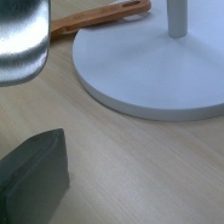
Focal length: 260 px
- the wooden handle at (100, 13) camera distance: 11.3 inches
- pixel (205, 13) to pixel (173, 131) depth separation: 3.2 inches
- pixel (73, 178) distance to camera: 7.1 inches
